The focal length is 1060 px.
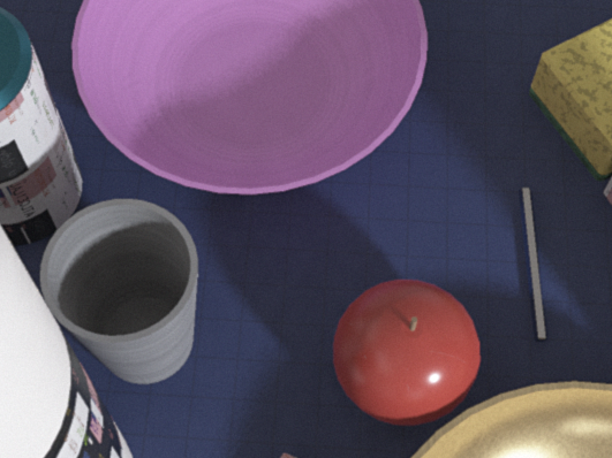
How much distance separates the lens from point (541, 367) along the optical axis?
0.51 meters

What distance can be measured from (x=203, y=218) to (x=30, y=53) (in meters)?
0.14

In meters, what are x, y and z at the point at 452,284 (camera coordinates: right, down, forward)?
(0.073, 0.028, 0.531)

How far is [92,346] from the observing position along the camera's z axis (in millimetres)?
444

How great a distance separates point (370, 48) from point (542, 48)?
9.8cm

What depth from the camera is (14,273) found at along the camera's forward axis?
28.2cm

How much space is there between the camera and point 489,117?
0.57 meters

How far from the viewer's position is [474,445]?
0.47 m

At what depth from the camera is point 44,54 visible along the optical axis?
592 mm

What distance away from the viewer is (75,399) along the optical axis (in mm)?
354

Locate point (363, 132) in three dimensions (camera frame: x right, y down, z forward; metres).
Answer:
(0.029, -0.049, 0.544)

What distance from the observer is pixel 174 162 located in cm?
53.8

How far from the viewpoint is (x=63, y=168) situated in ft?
1.68

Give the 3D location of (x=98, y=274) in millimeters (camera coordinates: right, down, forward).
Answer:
(-96, 21, 489)
